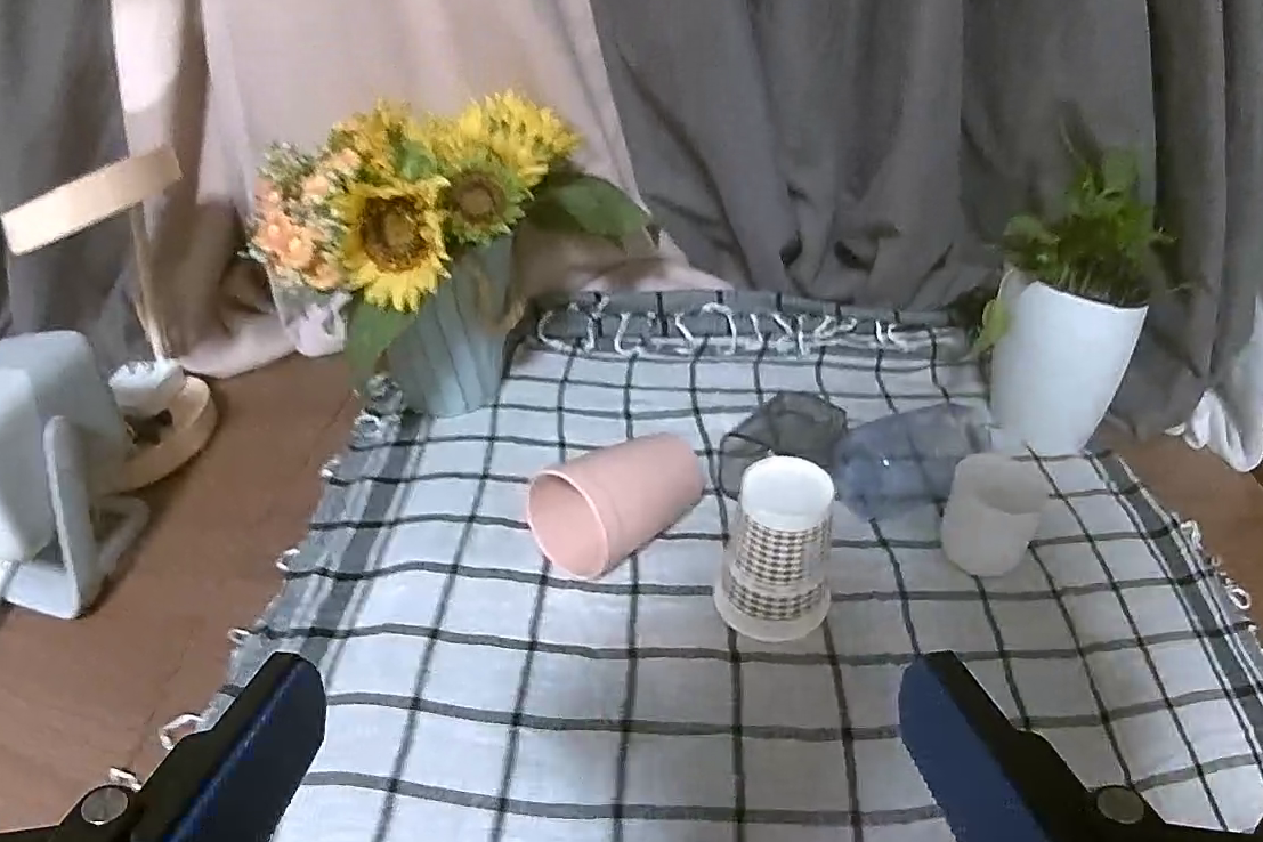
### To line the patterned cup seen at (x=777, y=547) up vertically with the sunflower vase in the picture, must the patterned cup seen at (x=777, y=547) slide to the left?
yes

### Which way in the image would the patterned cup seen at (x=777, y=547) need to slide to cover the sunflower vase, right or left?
left

